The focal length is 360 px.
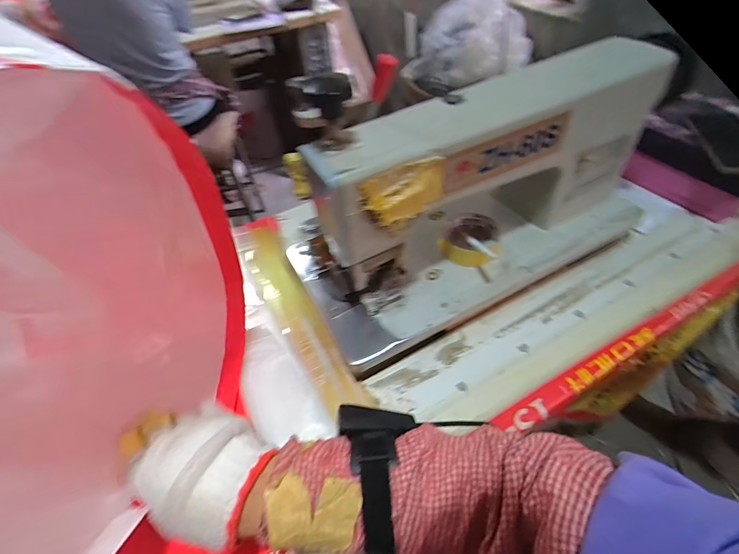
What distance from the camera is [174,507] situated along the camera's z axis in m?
0.257

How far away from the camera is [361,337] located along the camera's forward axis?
44.6 cm

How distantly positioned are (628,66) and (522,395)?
38.9cm

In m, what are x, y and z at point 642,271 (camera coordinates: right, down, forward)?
(0.421, -0.009, 0.555)

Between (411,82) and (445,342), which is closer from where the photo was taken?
(445,342)

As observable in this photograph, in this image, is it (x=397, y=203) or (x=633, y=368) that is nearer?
(x=397, y=203)

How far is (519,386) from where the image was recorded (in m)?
0.437

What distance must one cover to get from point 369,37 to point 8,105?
7.571ft

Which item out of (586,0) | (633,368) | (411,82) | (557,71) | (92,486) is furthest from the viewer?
(411,82)

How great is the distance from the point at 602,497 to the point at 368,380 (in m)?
0.287

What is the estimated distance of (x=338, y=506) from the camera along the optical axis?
244 millimetres

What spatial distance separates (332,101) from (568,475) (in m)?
0.331

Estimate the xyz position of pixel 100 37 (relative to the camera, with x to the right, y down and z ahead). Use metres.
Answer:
(-0.773, -0.689, 1.036)

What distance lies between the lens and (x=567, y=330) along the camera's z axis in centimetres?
48.3

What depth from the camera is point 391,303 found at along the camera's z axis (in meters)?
0.467

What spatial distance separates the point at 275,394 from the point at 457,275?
0.278m

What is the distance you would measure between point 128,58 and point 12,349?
105.5 centimetres

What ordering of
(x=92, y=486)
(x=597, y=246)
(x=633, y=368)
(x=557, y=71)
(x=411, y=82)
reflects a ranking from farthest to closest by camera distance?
(x=411, y=82) > (x=633, y=368) > (x=597, y=246) > (x=557, y=71) > (x=92, y=486)

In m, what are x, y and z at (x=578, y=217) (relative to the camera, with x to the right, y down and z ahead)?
(0.304, -0.085, 0.522)

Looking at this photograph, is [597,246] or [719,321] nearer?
[597,246]

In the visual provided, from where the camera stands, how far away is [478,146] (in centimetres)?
36.5

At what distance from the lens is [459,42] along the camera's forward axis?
3.931 feet

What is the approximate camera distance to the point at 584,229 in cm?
51.8
